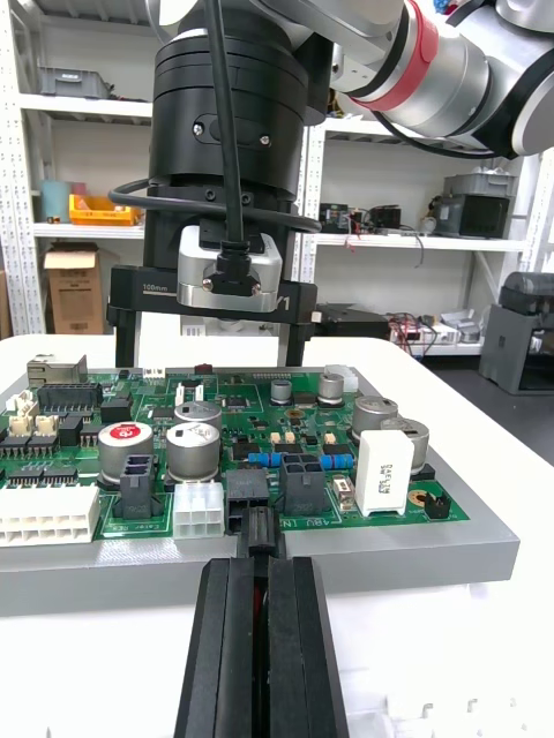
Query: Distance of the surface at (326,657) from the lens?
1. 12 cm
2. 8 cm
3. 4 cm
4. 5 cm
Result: 2
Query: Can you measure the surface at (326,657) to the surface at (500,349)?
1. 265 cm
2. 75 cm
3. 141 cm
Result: 1
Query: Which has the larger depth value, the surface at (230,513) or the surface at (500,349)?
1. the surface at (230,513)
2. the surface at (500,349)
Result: 2
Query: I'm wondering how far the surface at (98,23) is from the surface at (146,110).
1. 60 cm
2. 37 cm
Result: 1
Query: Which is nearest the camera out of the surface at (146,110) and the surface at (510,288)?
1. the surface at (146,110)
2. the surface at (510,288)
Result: 1
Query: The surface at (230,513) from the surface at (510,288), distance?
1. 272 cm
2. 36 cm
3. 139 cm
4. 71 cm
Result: 1
